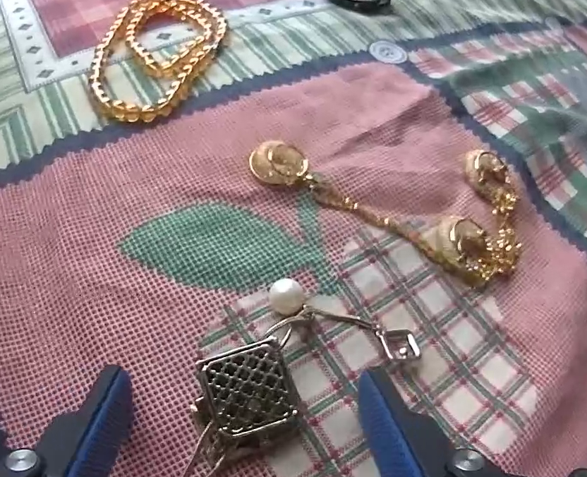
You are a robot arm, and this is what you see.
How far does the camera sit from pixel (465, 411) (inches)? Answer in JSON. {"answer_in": 5.1}
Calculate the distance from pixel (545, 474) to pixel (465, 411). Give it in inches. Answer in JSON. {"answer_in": 1.6}
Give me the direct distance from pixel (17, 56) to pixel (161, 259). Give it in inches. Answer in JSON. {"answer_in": 6.5}
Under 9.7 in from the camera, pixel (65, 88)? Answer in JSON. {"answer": true}
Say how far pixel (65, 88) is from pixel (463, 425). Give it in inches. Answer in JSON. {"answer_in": 8.7}
